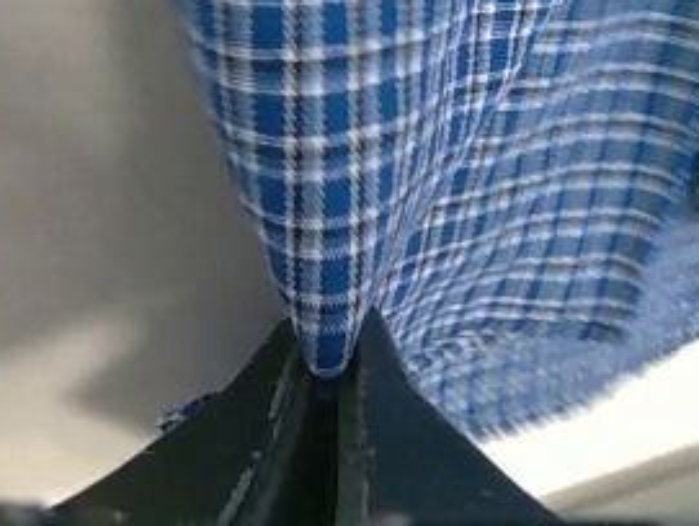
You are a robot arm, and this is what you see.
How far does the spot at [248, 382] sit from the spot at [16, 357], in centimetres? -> Approximately 5.7 cm.
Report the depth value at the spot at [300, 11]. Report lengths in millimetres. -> Approximately 112 mm.
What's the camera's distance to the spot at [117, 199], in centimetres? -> Approximately 14.3 cm.
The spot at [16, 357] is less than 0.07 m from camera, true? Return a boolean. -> False
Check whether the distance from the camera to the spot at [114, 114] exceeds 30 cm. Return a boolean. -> False
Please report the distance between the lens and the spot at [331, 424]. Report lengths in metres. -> Approximately 0.097 m.
